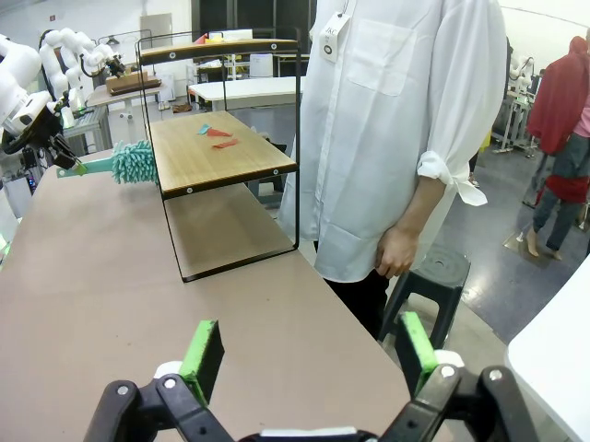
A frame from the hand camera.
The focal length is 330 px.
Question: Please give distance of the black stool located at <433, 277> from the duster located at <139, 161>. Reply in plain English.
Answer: Going straight from the black stool located at <433, 277> to the duster located at <139, 161> covers 107.7 cm.

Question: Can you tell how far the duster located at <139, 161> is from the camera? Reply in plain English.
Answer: The range from the camera to the duster located at <139, 161> is 69.8 cm.

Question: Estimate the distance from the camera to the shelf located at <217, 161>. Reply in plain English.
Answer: The distance between the camera and the shelf located at <217, 161> comes out to 50.2 cm.

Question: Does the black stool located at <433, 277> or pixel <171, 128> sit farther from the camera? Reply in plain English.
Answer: Of the black stool located at <433, 277> and pixel <171, 128>, the one with the larger depth is the black stool located at <433, 277>.

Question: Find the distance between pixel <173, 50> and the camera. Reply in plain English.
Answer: Pixel <173, 50> has a depth from the camera of 33.0 cm.

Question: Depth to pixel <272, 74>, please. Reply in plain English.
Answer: Looking through the camera, pixel <272, 74> is about 514.8 cm away.

